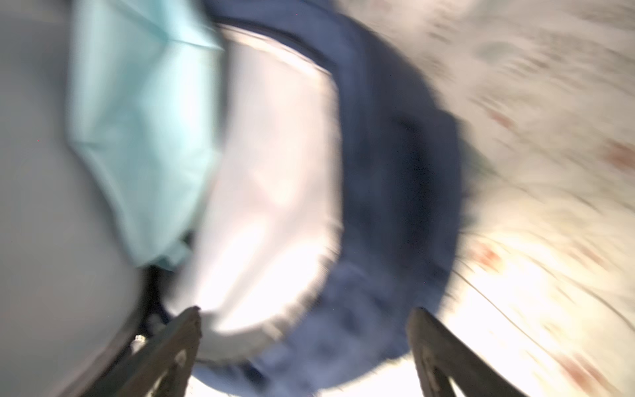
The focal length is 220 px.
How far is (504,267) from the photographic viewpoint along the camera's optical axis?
0.522ft

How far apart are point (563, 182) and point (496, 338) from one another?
11.0 cm

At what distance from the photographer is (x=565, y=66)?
14.8 centimetres

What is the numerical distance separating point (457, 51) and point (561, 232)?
0.143 m

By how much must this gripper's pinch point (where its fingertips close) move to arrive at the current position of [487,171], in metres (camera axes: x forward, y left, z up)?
(0.073, -0.136, 0.066)

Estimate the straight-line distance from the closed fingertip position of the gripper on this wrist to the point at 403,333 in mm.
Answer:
97

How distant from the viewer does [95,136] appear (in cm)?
15.0

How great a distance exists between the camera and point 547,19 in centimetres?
15.5

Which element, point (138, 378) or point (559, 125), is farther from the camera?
point (559, 125)

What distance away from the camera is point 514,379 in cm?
15.4

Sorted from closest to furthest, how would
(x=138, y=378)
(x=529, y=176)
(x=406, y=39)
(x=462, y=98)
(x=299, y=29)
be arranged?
(x=138, y=378) → (x=299, y=29) → (x=529, y=176) → (x=462, y=98) → (x=406, y=39)

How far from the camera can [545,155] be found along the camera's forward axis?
15.1 cm

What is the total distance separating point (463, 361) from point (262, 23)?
0.584 feet

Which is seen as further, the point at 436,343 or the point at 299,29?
the point at 299,29

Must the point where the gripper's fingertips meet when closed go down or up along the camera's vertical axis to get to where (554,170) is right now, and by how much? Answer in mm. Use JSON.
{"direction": "up", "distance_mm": 64}

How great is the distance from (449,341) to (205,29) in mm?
191

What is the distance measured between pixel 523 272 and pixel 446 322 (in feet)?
0.209

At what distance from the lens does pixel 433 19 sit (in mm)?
193

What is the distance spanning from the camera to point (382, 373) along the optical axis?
20.0 cm

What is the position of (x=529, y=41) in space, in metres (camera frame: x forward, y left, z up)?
(0.159, -0.158, 0.101)

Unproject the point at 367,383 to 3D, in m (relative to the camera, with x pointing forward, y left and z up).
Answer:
(0.206, -0.056, -0.165)

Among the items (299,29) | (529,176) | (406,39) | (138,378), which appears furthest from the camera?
(406,39)

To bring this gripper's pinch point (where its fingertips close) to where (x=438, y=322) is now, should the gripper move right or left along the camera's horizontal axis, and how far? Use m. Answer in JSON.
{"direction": "right", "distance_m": 0.048}

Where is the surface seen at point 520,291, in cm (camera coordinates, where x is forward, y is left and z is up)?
(15.4, -14.8, -6.4)

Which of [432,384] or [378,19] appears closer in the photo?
[432,384]

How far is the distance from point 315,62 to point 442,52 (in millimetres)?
127

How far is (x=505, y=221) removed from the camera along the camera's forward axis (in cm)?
16.0
